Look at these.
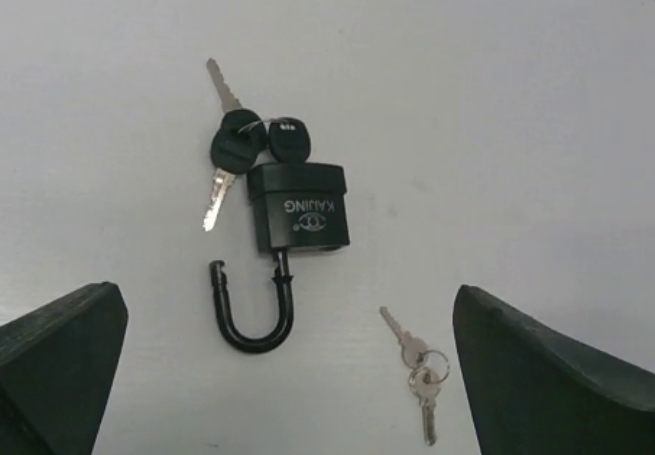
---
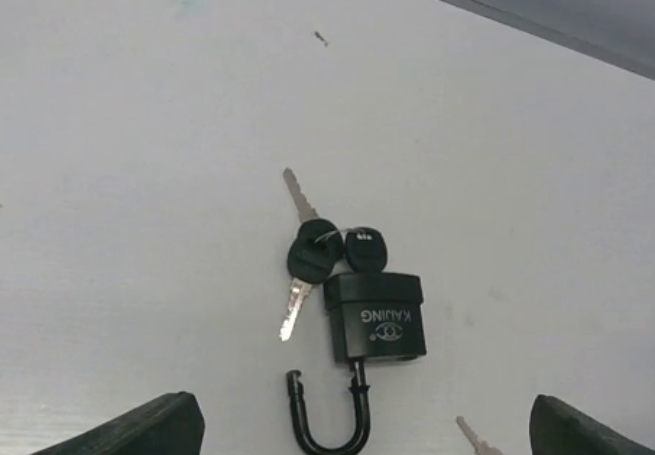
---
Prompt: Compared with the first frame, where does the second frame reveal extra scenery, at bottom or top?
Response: top

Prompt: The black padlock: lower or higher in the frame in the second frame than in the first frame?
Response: lower

